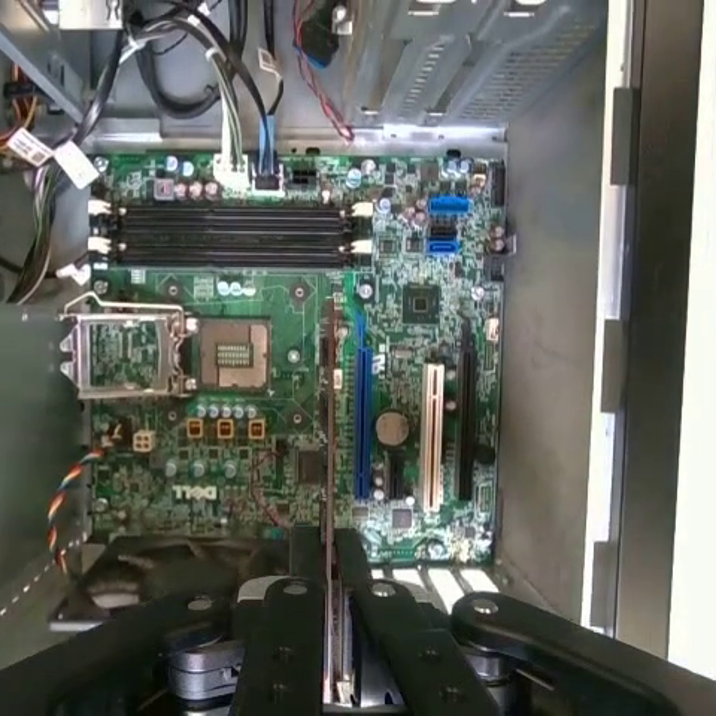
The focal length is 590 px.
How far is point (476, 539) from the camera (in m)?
0.358
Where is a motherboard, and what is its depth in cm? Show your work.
Pixel: (288, 346)
Endpoints: (76, 345), (498, 363)
Apparent span = sqrt((498 - 76)^2 + (363 - 345)^2) = 422 px
Real span ≈ 24.5 cm
Depth = focal length * real span / apparent span = 590 * 24.5 / 422 = 34.3 cm
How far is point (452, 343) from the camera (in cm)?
35.0
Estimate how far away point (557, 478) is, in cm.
28.2
